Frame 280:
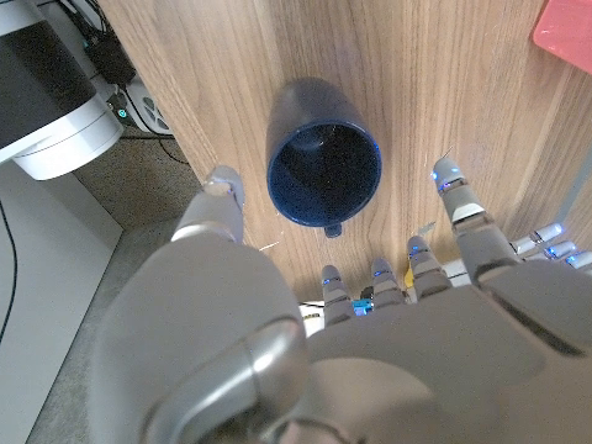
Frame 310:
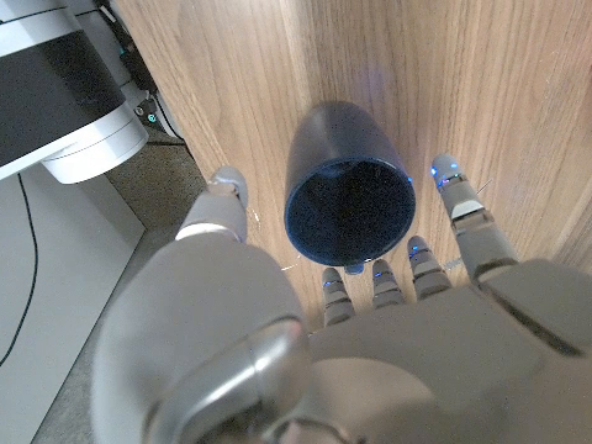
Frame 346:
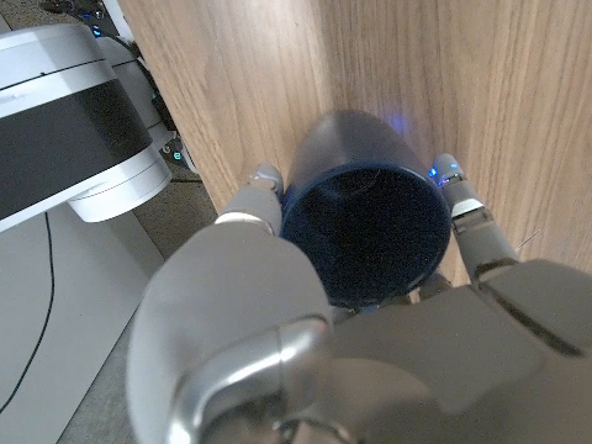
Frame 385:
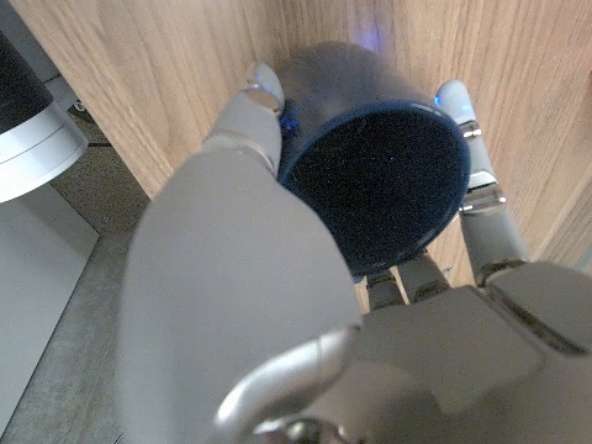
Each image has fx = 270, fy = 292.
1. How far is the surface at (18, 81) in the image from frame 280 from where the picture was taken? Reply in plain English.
From the look of it, the surface at (18, 81) in the image from frame 280 is 14.9 inches from the camera.
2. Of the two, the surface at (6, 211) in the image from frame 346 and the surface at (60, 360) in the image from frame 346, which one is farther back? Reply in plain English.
For the surface at (6, 211) in the image from frame 346 versus the surface at (60, 360) in the image from frame 346, the deeper object is the surface at (60, 360) in the image from frame 346.
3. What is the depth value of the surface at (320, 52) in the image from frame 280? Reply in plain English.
Seen from the camera, the surface at (320, 52) in the image from frame 280 lies at a depth of 9.4 inches.
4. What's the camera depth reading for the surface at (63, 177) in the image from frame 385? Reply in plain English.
The surface at (63, 177) in the image from frame 385 lies at roughly 47.1 inches from the camera.
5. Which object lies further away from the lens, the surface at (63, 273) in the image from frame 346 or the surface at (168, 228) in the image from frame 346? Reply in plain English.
Ranking the surface at (63, 273) in the image from frame 346 and the surface at (168, 228) in the image from frame 346 by depth, the farther comes out as the surface at (168, 228) in the image from frame 346.
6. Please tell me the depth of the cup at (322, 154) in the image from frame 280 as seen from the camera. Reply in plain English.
Relative to the camera, the cup at (322, 154) in the image from frame 280 sits at a depth of 10.8 inches.
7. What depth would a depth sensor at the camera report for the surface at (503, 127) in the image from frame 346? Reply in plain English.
From the lens, the surface at (503, 127) in the image from frame 346 is about 7.6 inches away.
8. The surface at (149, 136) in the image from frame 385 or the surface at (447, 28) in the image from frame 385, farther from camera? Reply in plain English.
Looking at the surface at (149, 136) in the image from frame 385 and the surface at (447, 28) in the image from frame 385, the one further back is the surface at (149, 136) in the image from frame 385.
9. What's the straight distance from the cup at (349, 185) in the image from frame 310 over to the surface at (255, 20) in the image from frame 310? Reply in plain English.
The estimated distance from the surface at (255, 20) in the image from frame 310 to the cup at (349, 185) in the image from frame 310 is 5.3 inches.
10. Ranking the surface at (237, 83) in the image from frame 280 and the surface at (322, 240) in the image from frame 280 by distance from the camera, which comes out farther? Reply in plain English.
Checking the surface at (237, 83) in the image from frame 280 against the surface at (322, 240) in the image from frame 280, the farther from the camera turns out to be the surface at (322, 240) in the image from frame 280.
